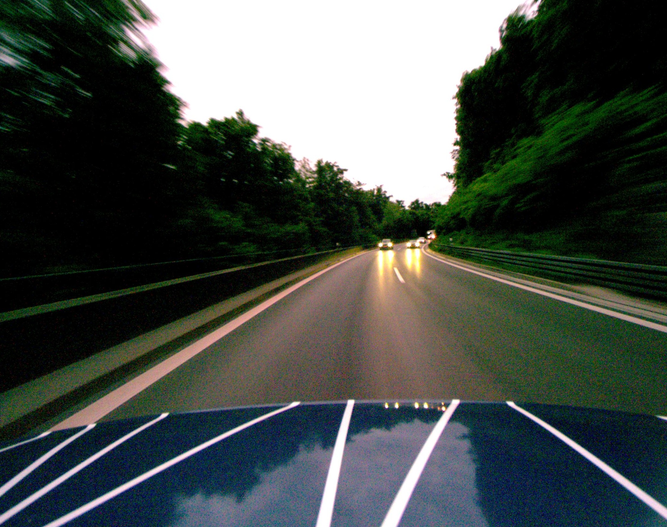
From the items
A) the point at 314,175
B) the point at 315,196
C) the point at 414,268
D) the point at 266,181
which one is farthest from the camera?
the point at 314,175

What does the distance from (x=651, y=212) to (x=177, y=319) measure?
1031cm

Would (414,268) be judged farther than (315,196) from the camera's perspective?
No

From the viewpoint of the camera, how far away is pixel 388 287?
11.2 m

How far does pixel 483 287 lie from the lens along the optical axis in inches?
409

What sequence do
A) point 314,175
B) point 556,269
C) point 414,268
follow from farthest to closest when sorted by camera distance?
point 314,175 → point 414,268 → point 556,269

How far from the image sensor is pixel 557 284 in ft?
30.7

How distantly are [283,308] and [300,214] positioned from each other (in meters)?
35.0

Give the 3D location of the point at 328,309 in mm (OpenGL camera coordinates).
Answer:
(-110, -1135, -7736)

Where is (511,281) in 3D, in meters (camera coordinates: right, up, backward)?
(6.82, -0.68, -11.60)

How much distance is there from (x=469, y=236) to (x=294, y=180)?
3674 centimetres

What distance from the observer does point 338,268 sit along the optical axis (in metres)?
19.0

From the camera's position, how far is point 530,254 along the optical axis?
555 inches

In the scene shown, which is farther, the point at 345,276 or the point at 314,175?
the point at 314,175

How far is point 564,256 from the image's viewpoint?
11555 mm

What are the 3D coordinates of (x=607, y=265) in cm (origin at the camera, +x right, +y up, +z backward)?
(859, -8, -929)

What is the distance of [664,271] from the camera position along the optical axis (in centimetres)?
622

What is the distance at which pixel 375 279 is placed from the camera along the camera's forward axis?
13416 mm

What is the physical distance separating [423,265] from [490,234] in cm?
750

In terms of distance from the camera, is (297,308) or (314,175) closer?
(297,308)

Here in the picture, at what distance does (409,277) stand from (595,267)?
6.77 meters

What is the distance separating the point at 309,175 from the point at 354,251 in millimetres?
33365

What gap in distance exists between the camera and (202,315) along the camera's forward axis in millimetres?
6950
